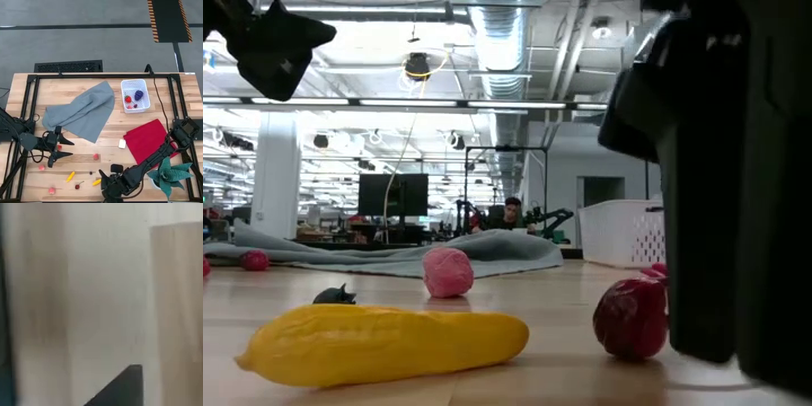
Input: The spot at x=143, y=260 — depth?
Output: 4.8 in.
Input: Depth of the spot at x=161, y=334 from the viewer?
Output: 4.7 in.
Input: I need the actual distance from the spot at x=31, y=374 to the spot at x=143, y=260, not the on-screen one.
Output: 2.3 in.
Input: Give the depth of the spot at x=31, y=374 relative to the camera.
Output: 5.2 in.
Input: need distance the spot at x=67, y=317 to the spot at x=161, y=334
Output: 1.3 in.
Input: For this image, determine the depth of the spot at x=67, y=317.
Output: 5.1 in.
